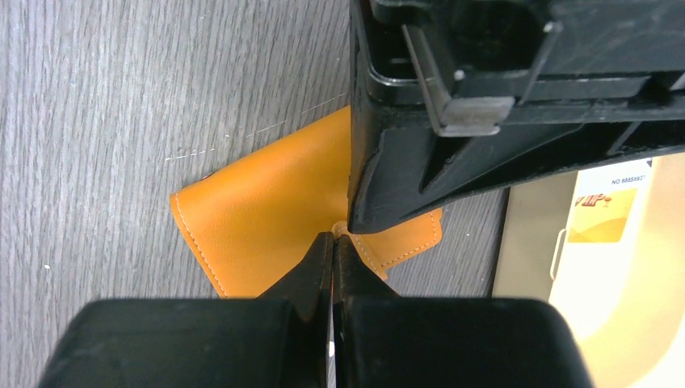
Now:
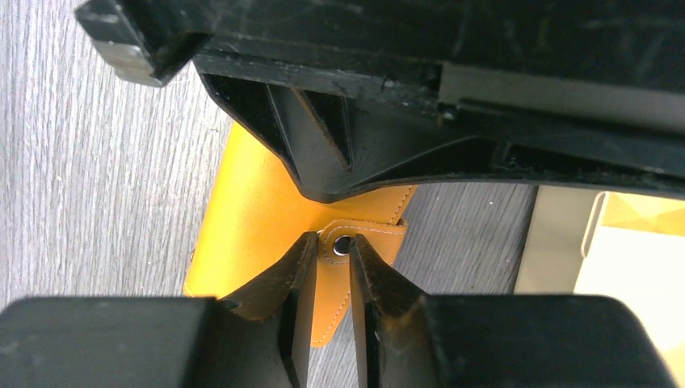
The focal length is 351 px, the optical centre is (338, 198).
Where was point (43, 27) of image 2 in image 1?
[24, 111]
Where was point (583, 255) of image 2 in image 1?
[553, 278]
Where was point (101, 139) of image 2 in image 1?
[96, 221]
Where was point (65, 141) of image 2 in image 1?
[53, 227]
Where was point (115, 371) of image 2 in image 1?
on the gripper
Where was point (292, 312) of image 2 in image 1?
on the gripper
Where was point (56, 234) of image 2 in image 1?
[44, 325]
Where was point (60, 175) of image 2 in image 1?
[47, 263]
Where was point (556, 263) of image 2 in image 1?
[530, 283]
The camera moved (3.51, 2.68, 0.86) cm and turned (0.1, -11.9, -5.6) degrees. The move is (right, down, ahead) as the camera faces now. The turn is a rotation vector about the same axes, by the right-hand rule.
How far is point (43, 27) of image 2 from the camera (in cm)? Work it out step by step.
Match in image 1: (24, 111)
Lens distortion: small
Without the rotation = (24, 111) rotated by (-0.1, 11.9, 5.6) degrees = (144, 101)
Disparity in x = 144 - 43 = 101 px
Pixels from centre = 144 - 338 = -194 px
Depth = (focal length · move right - pixels from centre · move ahead) / disparity = (351 · 3.51 - (-194) · 0.86) / 101 = (1232.01 - (-166.84)) / 101 = 1398.85 / 101 = 13.8 cm
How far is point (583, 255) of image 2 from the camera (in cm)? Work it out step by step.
Match in image 1: (553, 278)
Lens distortion: small
Without the rotation = (553, 278) rotated by (-0.1, 11.9, 5.6) degrees = (659, 320)
Disparity in x = 659 - 583 = 76 px
Pixels from centre = 659 - 338 = 321 px
Depth = (focal length · move right - pixels from centre · move ahead) / disparity = (351 · 3.51 - 321 · 0.86) / 76 = (1232.01 - 276.06) / 76 = 955.95 / 76 = 12.6 cm
